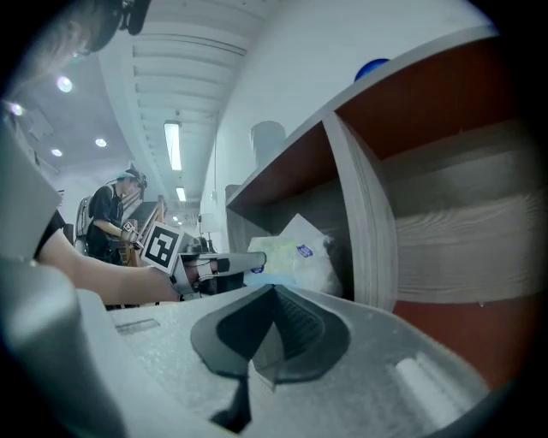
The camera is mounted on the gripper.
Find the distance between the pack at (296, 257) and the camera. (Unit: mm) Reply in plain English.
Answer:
Measured from the camera, the pack at (296, 257) is 189 millimetres away.
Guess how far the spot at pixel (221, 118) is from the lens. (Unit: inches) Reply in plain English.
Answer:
The spot at pixel (221, 118) is at a depth of 46.3 inches.
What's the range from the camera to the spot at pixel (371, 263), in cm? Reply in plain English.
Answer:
The camera sees the spot at pixel (371, 263) at a depth of 6.3 centimetres.
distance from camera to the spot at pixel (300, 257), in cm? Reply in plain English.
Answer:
In camera coordinates, the spot at pixel (300, 257) has a depth of 18.4 centimetres.
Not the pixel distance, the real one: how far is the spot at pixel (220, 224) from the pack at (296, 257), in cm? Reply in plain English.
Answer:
The straight-line distance between the spot at pixel (220, 224) and the pack at (296, 257) is 103.4 centimetres.
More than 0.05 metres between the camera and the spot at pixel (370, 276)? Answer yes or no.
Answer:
Yes.
